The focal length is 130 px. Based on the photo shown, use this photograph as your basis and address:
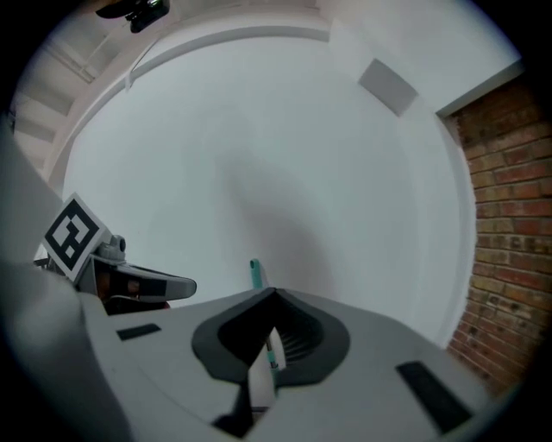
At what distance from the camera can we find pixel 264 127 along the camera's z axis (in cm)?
31.9

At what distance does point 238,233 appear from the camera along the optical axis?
1.047 feet

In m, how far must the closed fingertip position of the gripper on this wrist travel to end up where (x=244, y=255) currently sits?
0.229

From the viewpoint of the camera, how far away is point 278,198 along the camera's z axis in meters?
0.322

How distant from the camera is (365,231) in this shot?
1.081ft

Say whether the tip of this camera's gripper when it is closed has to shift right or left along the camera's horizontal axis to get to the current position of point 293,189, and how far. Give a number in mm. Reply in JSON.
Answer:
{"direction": "right", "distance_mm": 50}

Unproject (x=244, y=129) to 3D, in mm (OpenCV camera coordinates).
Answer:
(-91, -257, 318)

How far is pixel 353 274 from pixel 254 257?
283mm

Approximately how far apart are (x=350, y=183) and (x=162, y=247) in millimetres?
575

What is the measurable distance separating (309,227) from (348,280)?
0.643 feet

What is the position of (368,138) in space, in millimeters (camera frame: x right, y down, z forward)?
(300, -269, 330)

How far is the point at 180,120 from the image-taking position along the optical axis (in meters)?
0.309

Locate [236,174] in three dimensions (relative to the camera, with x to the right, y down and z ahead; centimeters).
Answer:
(-10.3, -12.0, 31.8)

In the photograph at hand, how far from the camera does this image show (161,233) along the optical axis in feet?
1.016

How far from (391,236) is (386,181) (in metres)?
0.176

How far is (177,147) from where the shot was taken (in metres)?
0.310

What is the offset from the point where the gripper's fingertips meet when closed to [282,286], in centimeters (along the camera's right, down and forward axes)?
(2.2, 11.8, 21.5)

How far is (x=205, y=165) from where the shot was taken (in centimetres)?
31.4

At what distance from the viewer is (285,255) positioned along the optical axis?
323 millimetres

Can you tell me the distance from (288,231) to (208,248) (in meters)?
0.214

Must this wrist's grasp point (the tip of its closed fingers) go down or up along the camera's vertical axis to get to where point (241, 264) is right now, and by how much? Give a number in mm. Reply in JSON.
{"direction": "down", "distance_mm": 59}

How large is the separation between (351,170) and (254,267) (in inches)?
14.67
